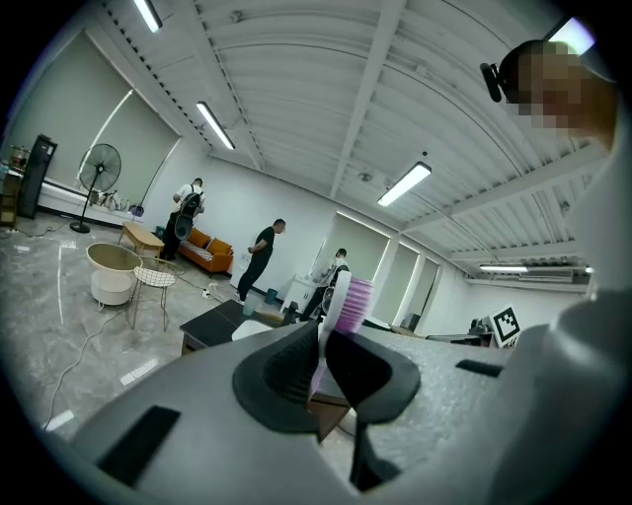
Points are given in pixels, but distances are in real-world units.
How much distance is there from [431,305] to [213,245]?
555.5 centimetres

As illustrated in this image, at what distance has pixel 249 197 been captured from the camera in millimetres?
3250

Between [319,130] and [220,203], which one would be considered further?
[220,203]

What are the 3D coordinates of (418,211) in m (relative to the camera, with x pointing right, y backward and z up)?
(1.895, -2.440, 0.709)

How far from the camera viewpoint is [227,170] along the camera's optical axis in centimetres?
325.9

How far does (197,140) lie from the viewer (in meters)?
2.622

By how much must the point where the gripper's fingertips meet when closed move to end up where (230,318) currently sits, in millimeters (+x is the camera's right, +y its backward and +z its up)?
(-461, -563, -308)

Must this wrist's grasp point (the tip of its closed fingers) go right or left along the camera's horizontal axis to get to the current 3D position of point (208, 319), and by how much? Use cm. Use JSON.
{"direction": "left", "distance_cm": 51.7}

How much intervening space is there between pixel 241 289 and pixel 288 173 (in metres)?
2.663

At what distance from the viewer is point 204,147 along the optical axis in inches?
116.34

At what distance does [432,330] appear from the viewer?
3133 millimetres

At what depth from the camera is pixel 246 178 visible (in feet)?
10.777

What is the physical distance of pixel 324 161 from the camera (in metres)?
2.328

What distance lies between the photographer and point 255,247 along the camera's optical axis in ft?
7.578

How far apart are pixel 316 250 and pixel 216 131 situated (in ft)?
9.736

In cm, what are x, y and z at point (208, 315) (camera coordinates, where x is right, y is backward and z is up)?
(-52.5, -59.2, -32.1)

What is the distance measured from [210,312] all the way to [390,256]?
3.530 metres

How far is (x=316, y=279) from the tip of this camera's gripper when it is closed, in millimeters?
3196

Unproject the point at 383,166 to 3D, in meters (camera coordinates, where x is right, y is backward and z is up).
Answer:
(0.938, -1.843, 1.177)

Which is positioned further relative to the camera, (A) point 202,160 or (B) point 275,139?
(A) point 202,160

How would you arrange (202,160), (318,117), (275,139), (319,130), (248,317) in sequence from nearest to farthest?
(248,317), (318,117), (319,130), (275,139), (202,160)

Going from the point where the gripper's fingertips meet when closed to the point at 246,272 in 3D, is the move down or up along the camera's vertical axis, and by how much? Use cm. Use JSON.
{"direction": "down", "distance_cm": 34.4}

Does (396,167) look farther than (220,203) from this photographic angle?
No

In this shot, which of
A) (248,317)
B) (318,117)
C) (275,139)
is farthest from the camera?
(275,139)

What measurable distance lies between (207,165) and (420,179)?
15.707 ft

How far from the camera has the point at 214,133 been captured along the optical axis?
2.441 meters

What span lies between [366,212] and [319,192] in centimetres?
113.3
